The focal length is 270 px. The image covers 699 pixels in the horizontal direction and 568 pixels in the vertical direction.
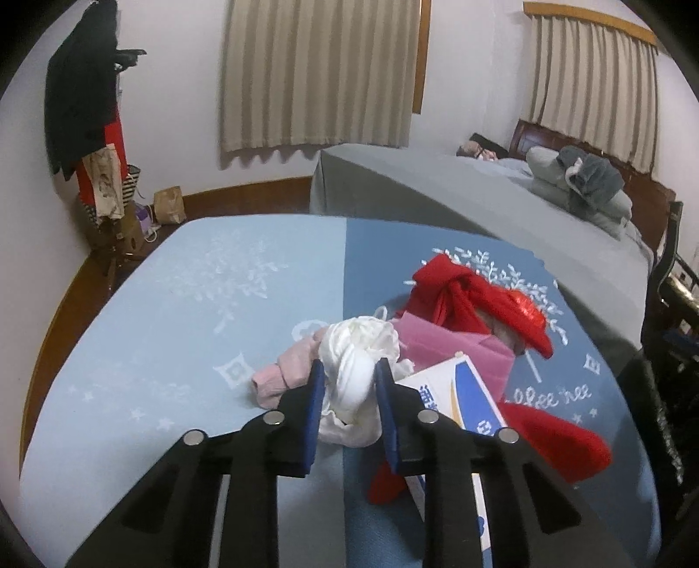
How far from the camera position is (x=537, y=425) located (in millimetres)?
111

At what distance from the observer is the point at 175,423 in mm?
135

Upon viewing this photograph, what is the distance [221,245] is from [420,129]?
8.197ft

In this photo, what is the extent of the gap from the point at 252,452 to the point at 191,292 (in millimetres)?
228

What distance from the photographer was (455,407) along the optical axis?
0.388 ft

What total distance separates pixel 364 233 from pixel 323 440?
0.289 metres

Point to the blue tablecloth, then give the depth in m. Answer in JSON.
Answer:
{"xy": [196, 306], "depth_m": 0.224}

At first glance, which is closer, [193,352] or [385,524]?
[385,524]

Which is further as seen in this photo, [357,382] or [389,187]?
[389,187]

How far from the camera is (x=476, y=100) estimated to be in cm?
207.7

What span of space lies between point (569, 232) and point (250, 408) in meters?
1.071

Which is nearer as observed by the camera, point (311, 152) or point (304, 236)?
point (304, 236)

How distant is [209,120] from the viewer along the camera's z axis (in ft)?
4.389

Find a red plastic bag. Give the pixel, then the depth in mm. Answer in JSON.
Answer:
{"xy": [475, 297], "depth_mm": 178}

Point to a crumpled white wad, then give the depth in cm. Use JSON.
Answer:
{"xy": [358, 354], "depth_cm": 12.3}

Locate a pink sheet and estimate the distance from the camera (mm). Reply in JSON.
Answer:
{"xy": [441, 344], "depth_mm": 157}

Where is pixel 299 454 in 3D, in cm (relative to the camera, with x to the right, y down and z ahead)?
(-1.4, 4.4, 6.5)

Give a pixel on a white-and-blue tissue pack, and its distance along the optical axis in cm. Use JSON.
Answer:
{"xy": [462, 393], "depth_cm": 12.3}

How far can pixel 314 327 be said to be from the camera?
0.713 feet

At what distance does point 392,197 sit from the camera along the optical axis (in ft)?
3.215

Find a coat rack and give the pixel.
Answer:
(88, 109)

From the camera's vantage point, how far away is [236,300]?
0.773 feet

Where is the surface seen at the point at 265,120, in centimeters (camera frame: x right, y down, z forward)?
(-57.7, -122.2, 148.7)
